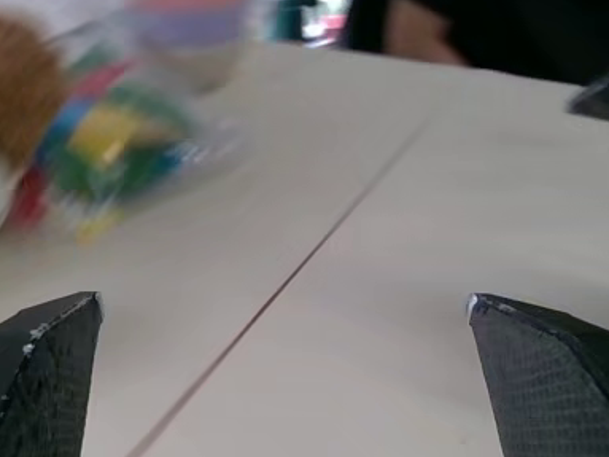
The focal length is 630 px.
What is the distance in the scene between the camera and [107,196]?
0.415 metres

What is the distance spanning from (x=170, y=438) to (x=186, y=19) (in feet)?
1.328

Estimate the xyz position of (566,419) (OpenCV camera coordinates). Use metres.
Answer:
(0.032, 0.023, 0.078)

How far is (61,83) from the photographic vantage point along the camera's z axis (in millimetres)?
332

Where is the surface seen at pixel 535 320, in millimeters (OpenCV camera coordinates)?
(31, 13, 89)

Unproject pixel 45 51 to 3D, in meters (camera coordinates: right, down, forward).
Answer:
(-0.136, -0.093, 0.319)

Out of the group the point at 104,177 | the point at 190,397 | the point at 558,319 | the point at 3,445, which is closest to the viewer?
the point at 3,445

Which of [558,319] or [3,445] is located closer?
[3,445]

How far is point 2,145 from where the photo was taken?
304 millimetres

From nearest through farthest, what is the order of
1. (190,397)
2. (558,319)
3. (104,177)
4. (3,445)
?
(3,445) < (558,319) < (190,397) < (104,177)

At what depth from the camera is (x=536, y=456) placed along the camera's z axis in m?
0.084

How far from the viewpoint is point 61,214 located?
0.406 metres

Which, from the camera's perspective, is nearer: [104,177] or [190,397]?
[190,397]

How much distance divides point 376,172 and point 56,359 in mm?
447

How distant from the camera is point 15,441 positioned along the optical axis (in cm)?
6.2

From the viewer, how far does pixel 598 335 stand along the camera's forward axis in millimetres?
82

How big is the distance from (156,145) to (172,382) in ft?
0.652

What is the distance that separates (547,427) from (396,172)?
1.437ft

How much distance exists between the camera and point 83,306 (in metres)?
0.089

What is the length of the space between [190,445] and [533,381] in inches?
9.00

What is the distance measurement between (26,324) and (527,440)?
0.069m

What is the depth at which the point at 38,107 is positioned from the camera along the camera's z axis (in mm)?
318
